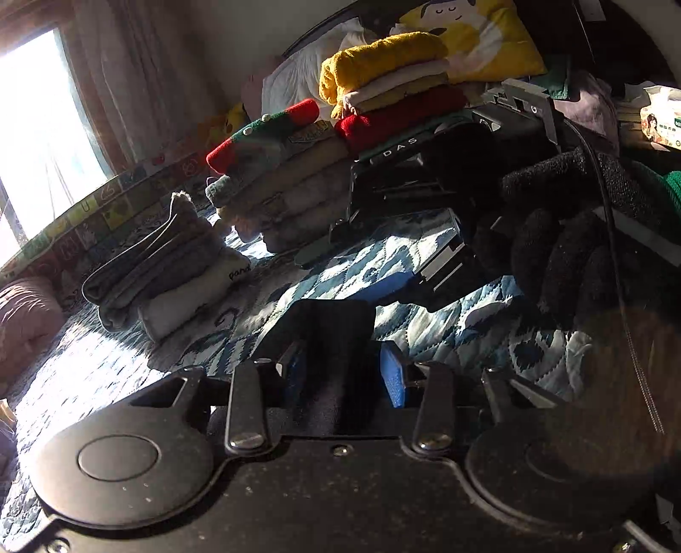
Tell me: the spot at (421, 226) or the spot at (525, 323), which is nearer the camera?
The spot at (525, 323)
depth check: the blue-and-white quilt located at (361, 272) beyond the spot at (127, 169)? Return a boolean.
False
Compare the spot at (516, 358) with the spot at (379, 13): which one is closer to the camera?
The spot at (516, 358)
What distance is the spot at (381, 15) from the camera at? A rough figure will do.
825 mm
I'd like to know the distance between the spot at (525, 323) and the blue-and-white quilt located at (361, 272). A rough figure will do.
195 mm
